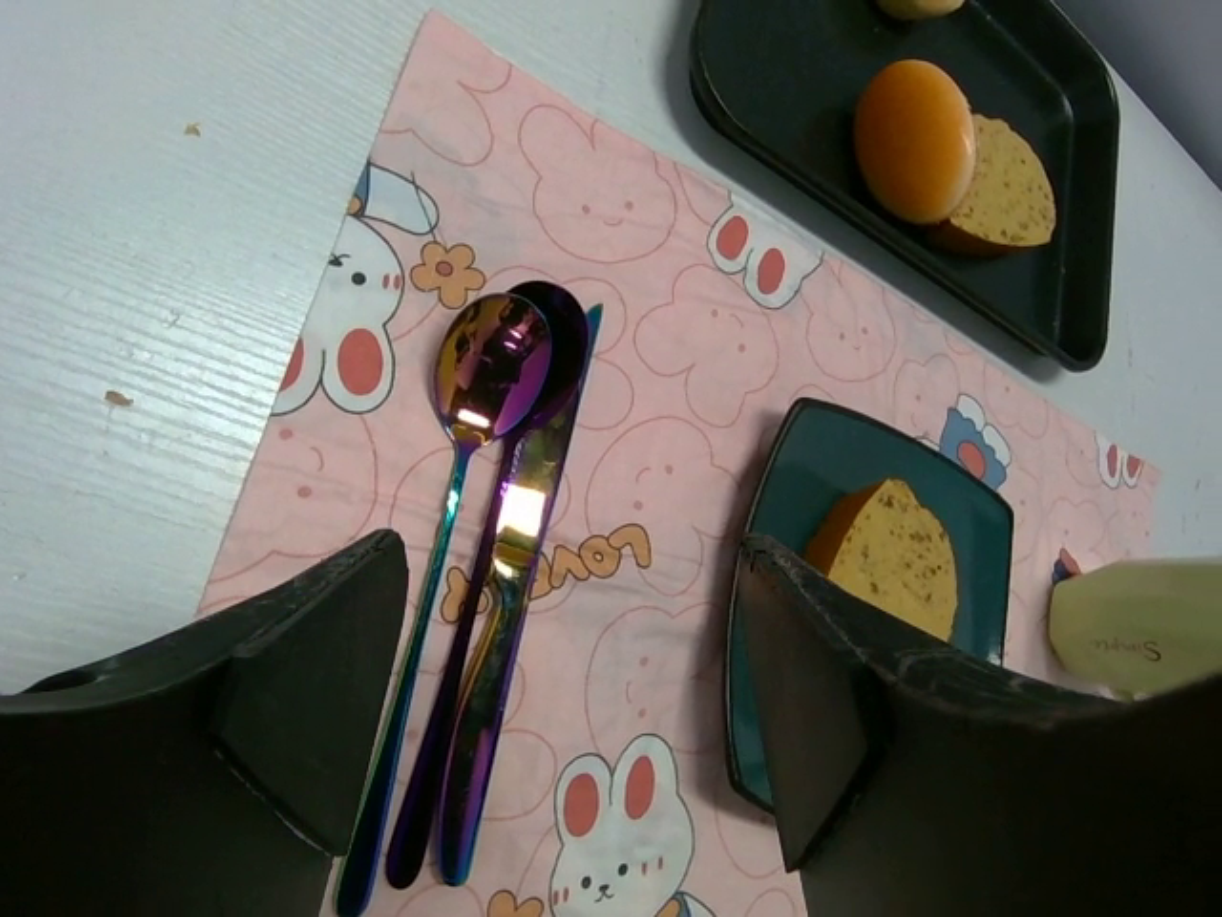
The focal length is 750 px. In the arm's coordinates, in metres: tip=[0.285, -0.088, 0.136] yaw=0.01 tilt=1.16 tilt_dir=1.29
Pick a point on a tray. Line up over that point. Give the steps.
Tray: at (783, 67)
Spot straight below the gripper: (383, 571)
Gap right in the picture ≈ 0.187 m
Gap up in the picture ≈ 0.259 m
Picture right, in the arm's axes = (cos(yaw), sin(yaw)) = (cos(0.01), sin(0.01)) = (1.000, 0.010)
Picture up, in the arm's axes = (-sin(yaw), cos(yaw)) = (-0.010, 1.000)
Move = gap right * picture right + gap up * picture up = 0.187 * (1.000, 0.010) + 0.259 * (-0.010, 1.000) = (0.184, 0.261) m
Goal = tip + move = (0.285, -0.088) + (0.184, 0.261) = (0.469, 0.173) m
Distance to move = sqrt(0.184^2 + 0.261^2) = 0.319 m
Lined up already (within 0.02 m)? 0.319 >= 0.02, so no
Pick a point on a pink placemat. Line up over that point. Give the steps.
Pink placemat: at (493, 186)
Spot straight below the gripper: (383, 571)
Gap right in the picture ≈ 0.032 m
Gap up in the picture ≈ 0.148 m
Picture right, in the arm's axes = (cos(yaw), sin(yaw)) = (cos(0.01), sin(0.01)) = (1.000, 0.010)
Picture up, in the arm's axes = (-sin(yaw), cos(yaw)) = (-0.010, 1.000)
Move = gap right * picture right + gap up * picture up = 0.032 * (1.000, 0.010) + 0.148 * (-0.010, 1.000) = (0.031, 0.148) m
Goal = tip + move = (0.285, -0.088) + (0.031, 0.148) = (0.316, 0.060) m
Distance to move = sqrt(0.031^2 + 0.148^2) = 0.151 m
Lined up already (within 0.02 m)? 0.151 >= 0.02, so no
